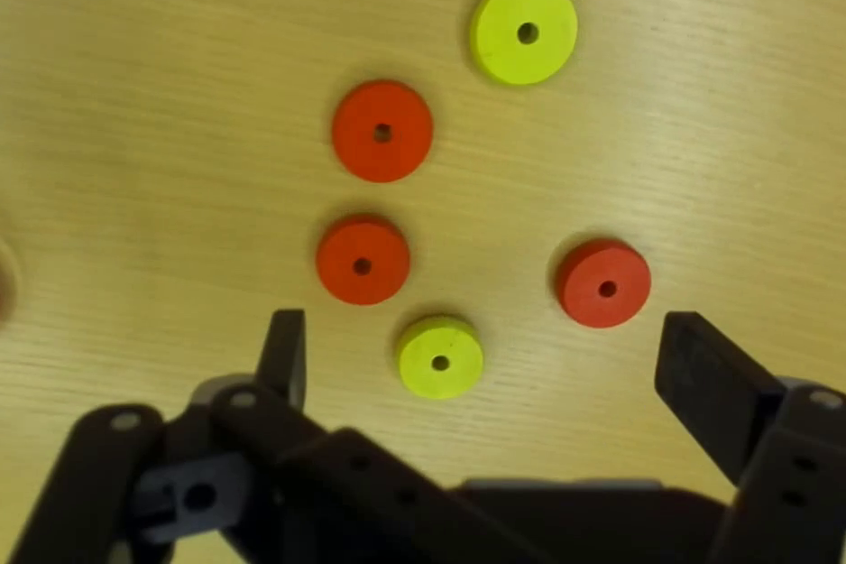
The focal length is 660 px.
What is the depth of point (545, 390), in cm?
29.7
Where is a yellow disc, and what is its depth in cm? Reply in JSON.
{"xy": [441, 379], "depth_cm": 28.1}
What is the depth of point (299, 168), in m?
0.254
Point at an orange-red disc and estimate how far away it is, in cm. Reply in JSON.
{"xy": [363, 245], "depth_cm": 25.6}
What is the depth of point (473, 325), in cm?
28.3
